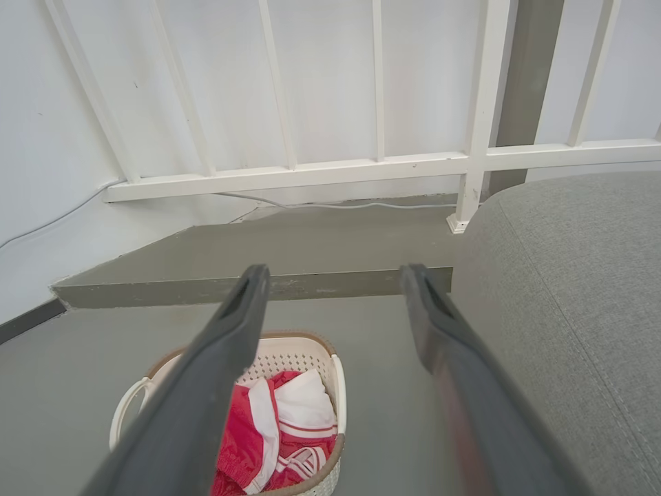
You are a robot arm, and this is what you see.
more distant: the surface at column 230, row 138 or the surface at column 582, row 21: surface at column 230, row 138
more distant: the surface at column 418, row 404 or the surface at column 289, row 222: surface at column 289, row 222
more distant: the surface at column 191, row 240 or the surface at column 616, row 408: surface at column 191, row 240
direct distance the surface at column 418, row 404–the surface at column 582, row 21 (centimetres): 86.4
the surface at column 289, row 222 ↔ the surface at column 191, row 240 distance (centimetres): 27.0
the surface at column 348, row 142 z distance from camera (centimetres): 96.7
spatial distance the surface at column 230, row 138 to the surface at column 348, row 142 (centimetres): 33.8
